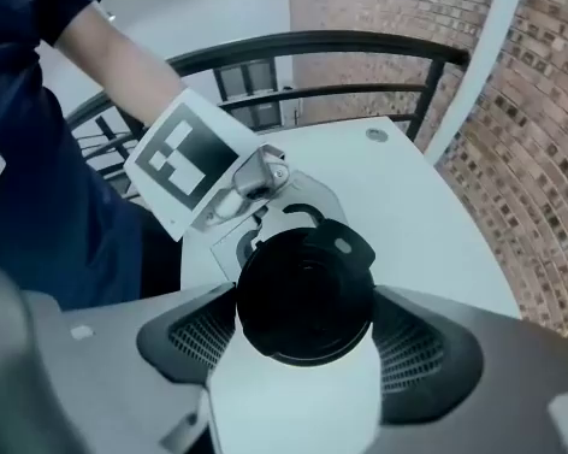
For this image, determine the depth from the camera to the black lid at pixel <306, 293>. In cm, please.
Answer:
~9.9 centimeters
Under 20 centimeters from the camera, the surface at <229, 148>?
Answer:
Yes
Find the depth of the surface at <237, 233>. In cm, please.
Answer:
~15.5 centimeters
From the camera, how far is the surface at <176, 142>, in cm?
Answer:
~10.7 centimeters
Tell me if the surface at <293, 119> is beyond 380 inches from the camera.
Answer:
No
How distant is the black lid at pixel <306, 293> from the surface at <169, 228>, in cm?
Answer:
~10.2 centimeters
